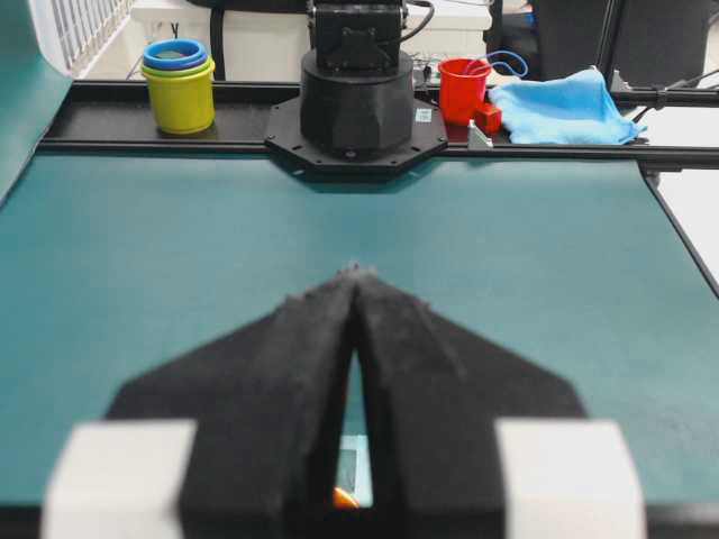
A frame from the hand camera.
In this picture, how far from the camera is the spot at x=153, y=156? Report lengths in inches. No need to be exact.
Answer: It's 31 in away.
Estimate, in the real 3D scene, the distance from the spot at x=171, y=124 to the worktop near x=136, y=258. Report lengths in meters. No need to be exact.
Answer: That's roughly 0.26 m.
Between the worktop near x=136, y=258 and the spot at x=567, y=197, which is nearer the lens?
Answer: That would be the worktop near x=136, y=258.
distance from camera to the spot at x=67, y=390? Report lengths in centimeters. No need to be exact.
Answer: It's roughly 47 cm from the lens.
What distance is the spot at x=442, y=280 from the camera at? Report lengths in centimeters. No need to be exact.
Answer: Somewhere near 59 cm.
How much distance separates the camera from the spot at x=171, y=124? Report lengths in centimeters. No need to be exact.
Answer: It's roughly 82 cm from the lens.
